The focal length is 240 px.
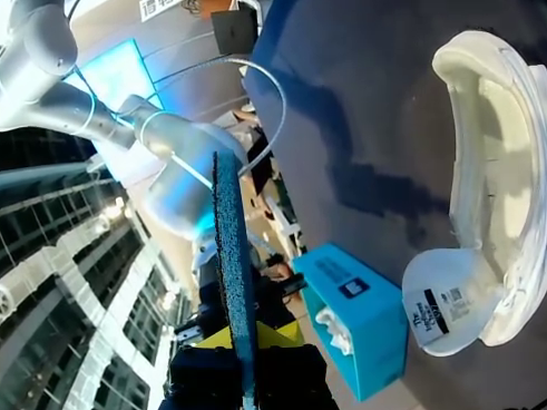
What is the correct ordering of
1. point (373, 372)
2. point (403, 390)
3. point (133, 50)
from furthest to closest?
point (133, 50) > point (403, 390) > point (373, 372)

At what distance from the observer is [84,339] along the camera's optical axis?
106.65 inches

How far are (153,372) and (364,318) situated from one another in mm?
5793

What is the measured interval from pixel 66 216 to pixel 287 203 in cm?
497.1

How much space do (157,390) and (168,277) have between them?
338.3 centimetres

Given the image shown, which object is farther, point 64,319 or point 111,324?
point 111,324

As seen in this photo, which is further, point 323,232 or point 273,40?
point 323,232

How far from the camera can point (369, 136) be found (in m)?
0.35

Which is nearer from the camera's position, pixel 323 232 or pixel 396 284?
pixel 396 284

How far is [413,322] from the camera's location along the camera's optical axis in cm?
11.4

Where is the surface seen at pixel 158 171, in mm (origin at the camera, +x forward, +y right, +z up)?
(2022, -1067, 344)

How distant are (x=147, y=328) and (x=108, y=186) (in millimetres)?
4060

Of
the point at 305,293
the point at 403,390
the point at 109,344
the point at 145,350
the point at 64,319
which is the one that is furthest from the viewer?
the point at 145,350

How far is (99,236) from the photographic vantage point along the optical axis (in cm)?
447.8

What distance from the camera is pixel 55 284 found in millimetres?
2664

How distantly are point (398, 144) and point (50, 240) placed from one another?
533.9 cm

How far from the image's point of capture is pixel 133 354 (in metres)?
3.62

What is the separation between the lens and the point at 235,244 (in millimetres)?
71

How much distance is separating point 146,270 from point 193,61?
5.62 metres

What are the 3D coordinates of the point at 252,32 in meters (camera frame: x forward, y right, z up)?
(1.155, -0.093, 1.060)

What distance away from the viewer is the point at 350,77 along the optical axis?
0.32 metres

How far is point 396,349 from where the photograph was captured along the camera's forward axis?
0.40 meters

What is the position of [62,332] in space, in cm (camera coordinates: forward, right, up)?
(233.2, -355.8, -207.1)
